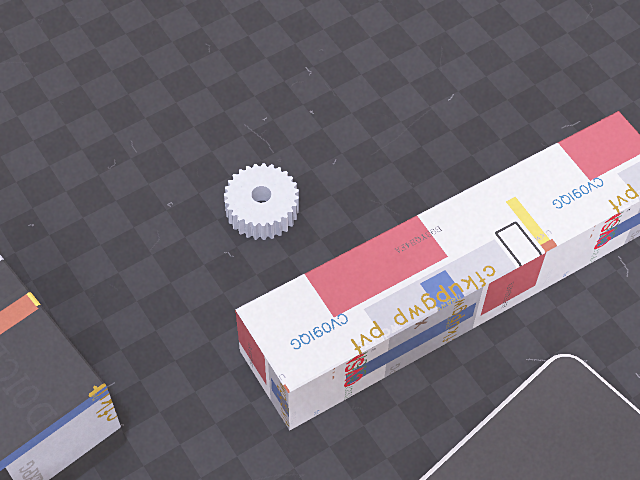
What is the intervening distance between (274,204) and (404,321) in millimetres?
98

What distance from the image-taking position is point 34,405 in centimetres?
46.3

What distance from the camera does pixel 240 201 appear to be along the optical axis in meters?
0.57

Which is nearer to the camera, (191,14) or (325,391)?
(325,391)

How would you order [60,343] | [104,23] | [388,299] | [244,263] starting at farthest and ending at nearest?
[104,23] > [244,263] > [388,299] > [60,343]

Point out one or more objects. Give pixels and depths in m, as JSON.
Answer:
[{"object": "gear", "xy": [255, 191], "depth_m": 0.575}]

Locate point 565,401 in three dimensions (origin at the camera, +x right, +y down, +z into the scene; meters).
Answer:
(0.105, 0.069, 0.523)

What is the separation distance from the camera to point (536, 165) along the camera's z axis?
545mm

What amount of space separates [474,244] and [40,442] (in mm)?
197

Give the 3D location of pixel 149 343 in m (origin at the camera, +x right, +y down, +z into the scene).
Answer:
(-0.076, 0.046, 0.544)

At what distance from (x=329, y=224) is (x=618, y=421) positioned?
0.16 meters

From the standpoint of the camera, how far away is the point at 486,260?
520mm

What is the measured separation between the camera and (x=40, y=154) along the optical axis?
0.60m

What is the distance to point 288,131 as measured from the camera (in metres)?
0.60

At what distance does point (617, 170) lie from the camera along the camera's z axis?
544mm

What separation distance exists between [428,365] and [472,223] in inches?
2.60

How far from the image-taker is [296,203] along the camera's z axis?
57.2cm

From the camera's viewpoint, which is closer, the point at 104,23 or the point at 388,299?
the point at 388,299
